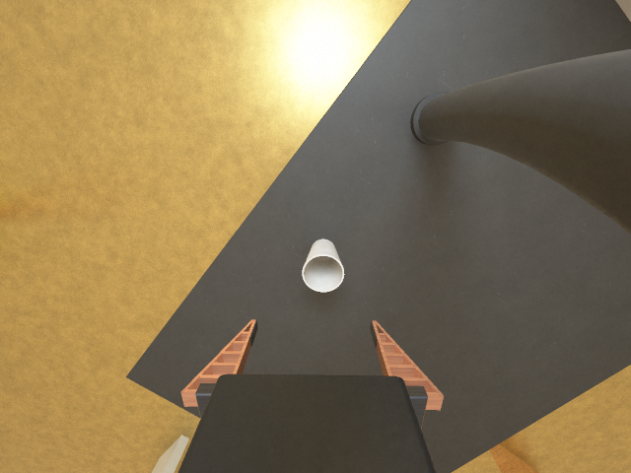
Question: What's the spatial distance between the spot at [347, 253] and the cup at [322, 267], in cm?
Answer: 6.7 centimetres

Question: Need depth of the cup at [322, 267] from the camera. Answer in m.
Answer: 0.564 metres

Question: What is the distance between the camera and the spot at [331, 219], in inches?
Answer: 22.0 inches

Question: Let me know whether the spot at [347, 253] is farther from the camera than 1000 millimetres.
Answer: no

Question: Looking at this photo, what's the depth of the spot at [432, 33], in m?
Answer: 0.444 metres

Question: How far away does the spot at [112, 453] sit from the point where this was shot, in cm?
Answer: 195.2 centimetres

